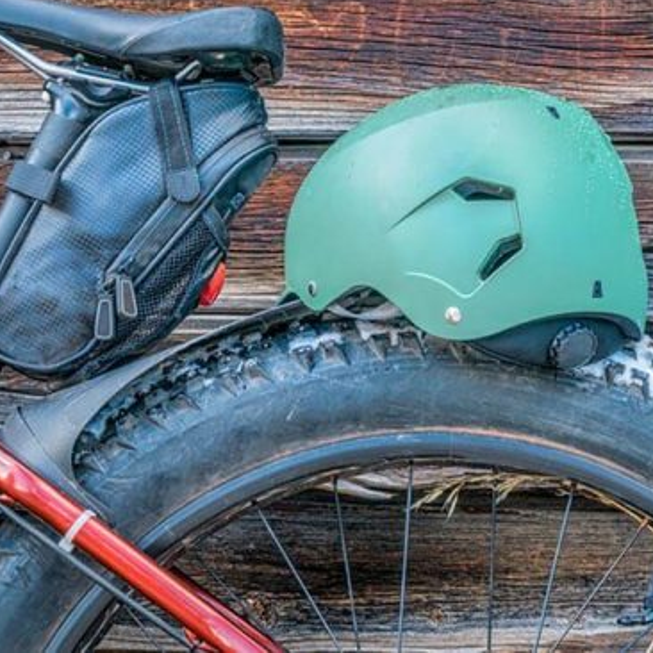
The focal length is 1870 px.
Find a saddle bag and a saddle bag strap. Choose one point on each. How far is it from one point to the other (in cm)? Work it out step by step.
Saddle bag: pixel (123, 231), depth ≈ 129.2 cm
Saddle bag strap: pixel (175, 141), depth ≈ 128.3 cm
Offset in the image plane ≈ 7.2 cm
Depth offset = 129.2 - 128.3 = 0.9 cm
Total distance = sqrt(offset in the image plane^2 + depth offset^2) = sqrt(7.2^2 + 0.9^2) = 7.3 cm
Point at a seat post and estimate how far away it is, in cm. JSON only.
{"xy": [13, 216], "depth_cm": 129.5}
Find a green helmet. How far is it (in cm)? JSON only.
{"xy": [479, 223], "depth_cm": 124.0}
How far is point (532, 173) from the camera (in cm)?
124.4
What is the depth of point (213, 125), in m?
1.294
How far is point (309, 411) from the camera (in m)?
1.309
